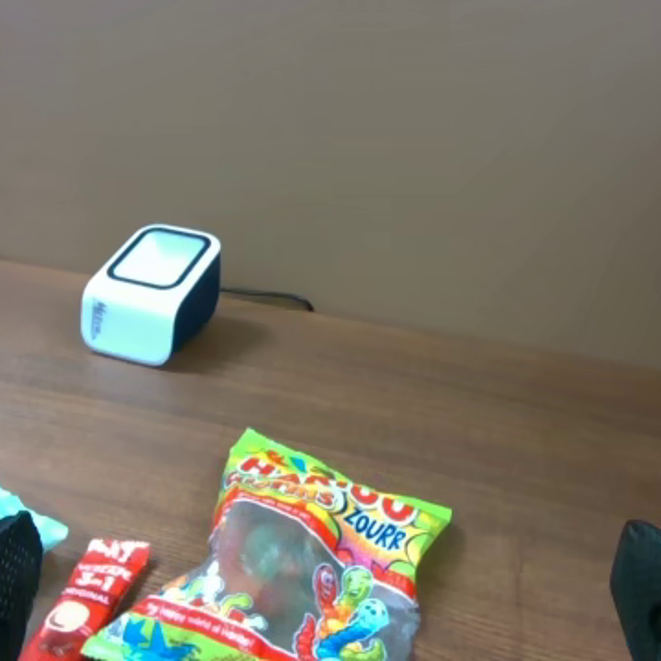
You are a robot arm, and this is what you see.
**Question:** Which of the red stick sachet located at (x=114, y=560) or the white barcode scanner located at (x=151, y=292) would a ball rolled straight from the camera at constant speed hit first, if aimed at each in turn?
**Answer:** The red stick sachet.

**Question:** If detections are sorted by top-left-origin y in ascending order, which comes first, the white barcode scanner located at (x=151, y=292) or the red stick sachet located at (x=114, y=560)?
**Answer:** The white barcode scanner.

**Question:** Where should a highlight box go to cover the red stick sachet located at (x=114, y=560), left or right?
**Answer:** Left.

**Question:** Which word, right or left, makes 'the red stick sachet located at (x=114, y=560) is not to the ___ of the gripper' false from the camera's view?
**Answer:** Left.

